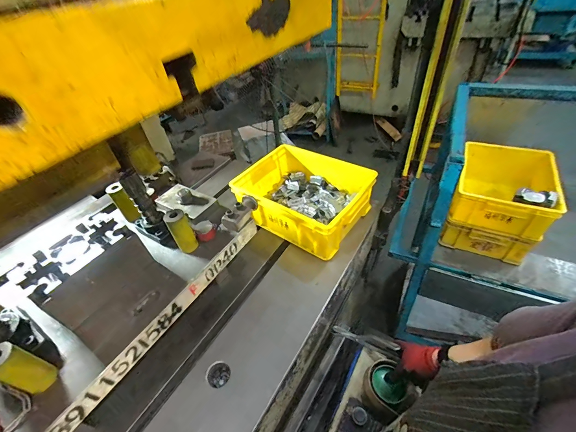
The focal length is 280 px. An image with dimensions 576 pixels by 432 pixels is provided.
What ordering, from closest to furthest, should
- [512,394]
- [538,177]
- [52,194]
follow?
[512,394]
[52,194]
[538,177]

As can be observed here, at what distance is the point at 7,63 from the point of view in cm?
18.0

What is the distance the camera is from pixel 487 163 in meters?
1.123

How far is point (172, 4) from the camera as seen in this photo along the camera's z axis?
25.5 cm

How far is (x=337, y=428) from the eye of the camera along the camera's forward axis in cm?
55.2

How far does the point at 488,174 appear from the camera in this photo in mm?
1186

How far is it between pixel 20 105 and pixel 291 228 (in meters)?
0.582

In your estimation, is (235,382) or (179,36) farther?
(235,382)

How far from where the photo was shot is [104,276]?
51.1 cm

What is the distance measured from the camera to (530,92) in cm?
102.9

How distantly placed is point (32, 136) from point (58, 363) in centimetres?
44.1

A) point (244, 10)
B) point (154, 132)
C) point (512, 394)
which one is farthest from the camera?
point (154, 132)

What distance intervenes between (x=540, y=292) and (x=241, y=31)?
1103 mm

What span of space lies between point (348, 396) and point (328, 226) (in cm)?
36.6

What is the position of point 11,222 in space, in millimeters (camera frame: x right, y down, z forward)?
(-357, 8, 357)

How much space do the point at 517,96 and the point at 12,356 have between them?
1.601m

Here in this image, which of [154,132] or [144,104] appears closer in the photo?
[144,104]

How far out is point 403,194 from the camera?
92.9 centimetres

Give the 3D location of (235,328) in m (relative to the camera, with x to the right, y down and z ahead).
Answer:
(-0.117, 0.250, 0.613)

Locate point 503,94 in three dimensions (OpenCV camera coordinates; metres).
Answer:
(0.858, -0.483, 1.097)

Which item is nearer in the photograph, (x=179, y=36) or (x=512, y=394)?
(x=512, y=394)

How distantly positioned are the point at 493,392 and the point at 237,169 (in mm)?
1089

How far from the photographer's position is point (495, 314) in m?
0.968
